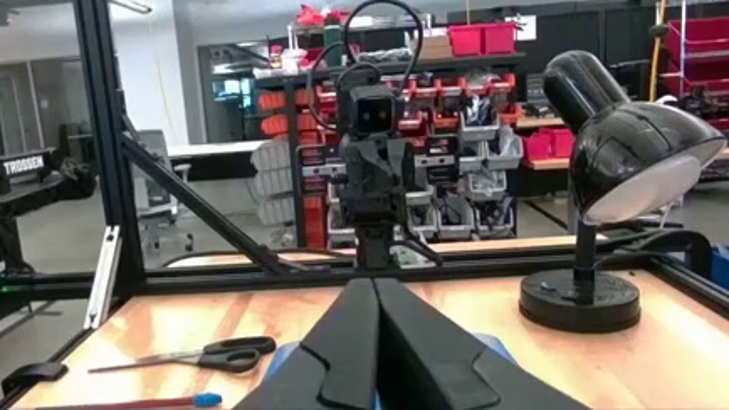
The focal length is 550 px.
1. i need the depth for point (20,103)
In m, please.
4.63 m.
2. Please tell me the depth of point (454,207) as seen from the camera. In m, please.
2.35 m.
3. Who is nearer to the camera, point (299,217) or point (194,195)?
Point (194,195).
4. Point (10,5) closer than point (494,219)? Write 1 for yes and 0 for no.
0
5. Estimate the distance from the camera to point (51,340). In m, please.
2.48 m.
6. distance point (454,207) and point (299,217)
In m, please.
0.74 m.
